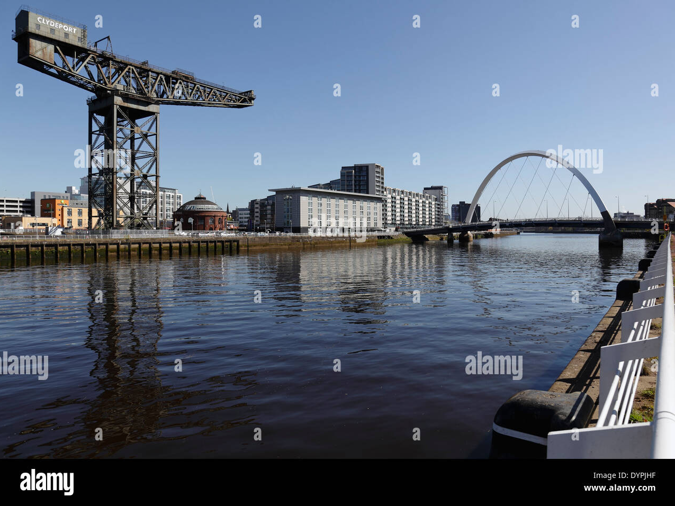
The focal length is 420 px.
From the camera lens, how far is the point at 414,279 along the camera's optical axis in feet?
120

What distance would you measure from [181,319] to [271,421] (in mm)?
12378

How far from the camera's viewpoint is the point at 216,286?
32256 millimetres

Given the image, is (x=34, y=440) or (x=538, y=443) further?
(x=34, y=440)

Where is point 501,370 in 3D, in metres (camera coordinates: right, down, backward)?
(4.62, 3.31, -11.93)

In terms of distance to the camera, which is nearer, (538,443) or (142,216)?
(538,443)

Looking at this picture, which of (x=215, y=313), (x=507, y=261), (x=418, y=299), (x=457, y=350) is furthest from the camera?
(x=507, y=261)

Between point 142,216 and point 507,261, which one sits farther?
point 142,216

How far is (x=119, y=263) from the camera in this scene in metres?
53.6

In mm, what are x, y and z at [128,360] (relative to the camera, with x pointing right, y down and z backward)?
(-6528, 3358, -13286)

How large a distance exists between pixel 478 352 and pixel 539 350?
82.9 inches

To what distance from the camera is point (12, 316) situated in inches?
819

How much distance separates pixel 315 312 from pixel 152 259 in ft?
159

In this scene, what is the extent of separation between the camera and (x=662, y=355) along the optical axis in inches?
133

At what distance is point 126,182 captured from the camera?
229 feet

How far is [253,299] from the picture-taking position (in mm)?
25644

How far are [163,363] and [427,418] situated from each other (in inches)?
323

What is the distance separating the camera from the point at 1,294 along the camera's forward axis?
2792 centimetres

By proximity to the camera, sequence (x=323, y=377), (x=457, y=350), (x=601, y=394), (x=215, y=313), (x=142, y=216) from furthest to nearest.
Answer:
(x=142, y=216) → (x=215, y=313) → (x=457, y=350) → (x=323, y=377) → (x=601, y=394)

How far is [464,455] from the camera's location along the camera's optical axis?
7.39 meters

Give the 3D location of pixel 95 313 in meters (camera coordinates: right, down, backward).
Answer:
(-12.06, 3.02, -21.12)

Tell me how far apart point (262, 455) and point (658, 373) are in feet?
20.6

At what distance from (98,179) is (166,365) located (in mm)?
66715
